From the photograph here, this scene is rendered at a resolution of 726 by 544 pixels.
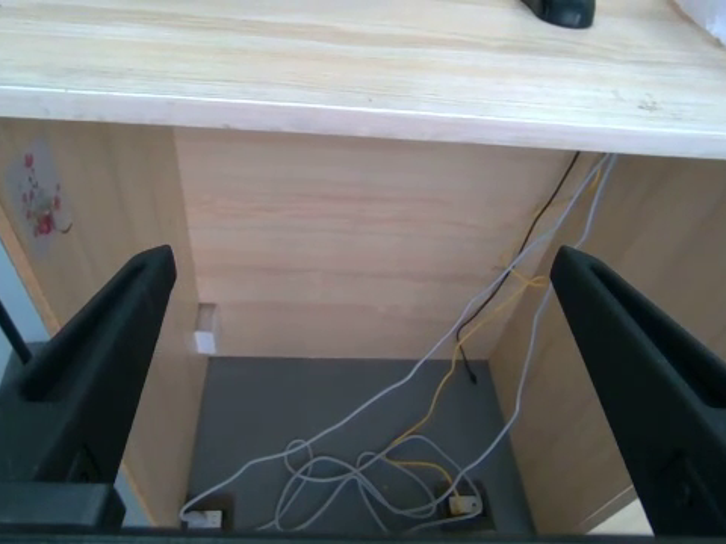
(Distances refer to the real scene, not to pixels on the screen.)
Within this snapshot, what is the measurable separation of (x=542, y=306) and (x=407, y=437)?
0.427 meters

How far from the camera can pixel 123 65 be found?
29.7 centimetres

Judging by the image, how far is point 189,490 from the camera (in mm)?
1045

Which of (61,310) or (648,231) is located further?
(648,231)

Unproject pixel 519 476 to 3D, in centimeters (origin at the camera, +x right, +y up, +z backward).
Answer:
(35.6, -46.8, -117.2)

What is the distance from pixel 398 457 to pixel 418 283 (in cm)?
40.0

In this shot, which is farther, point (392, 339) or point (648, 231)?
point (392, 339)

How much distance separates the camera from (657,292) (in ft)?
2.630

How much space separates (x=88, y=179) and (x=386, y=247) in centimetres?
64.7

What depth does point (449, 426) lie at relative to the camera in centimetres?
122.4

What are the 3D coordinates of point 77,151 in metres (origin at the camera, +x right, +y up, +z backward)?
(-0.267, 0.113, -0.461)

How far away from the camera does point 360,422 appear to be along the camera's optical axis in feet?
3.937

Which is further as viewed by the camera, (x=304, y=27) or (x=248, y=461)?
(x=248, y=461)

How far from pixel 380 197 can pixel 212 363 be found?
24.23 inches

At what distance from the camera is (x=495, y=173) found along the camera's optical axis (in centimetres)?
94.2

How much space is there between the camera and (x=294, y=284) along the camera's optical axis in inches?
43.46

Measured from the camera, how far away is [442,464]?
1164 mm

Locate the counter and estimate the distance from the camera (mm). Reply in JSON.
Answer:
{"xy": [301, 68], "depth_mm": 320}
